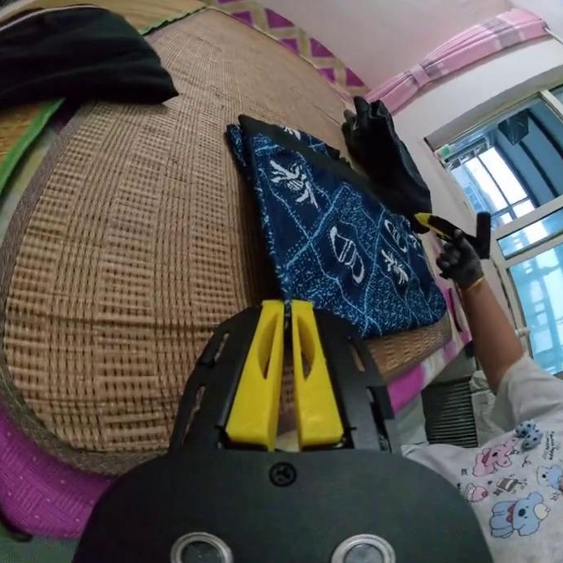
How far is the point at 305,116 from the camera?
1.718 feet

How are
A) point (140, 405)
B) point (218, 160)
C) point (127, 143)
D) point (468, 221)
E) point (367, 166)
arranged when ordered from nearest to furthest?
point (140, 405)
point (127, 143)
point (218, 160)
point (367, 166)
point (468, 221)

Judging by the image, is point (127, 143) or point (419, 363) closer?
point (127, 143)

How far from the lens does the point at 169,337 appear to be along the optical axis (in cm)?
14.9

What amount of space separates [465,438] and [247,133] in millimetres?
1627

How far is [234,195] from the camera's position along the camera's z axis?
246 mm

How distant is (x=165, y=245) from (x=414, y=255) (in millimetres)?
566

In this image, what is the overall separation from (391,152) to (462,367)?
1.236 meters

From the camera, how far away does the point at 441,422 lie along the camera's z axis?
0.980m

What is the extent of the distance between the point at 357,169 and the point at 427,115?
1.560 meters

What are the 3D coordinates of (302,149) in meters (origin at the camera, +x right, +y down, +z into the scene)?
(0.035, -0.237, 0.374)

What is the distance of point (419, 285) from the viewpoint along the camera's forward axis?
479 mm

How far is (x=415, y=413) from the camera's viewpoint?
0.590 metres

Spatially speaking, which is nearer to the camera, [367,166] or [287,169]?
[287,169]

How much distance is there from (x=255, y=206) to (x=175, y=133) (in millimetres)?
133

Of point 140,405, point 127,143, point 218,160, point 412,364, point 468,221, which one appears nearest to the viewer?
point 140,405

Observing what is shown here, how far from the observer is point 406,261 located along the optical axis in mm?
469

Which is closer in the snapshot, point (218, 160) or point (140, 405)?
point (140, 405)

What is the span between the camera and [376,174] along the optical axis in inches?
23.57

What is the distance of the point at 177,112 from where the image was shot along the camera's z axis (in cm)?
23.6

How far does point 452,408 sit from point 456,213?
3.915 feet

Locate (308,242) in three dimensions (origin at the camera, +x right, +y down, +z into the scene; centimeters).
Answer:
(3.1, -4.4, 25.6)

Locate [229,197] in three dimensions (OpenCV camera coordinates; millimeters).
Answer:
(-57, -93, 241)
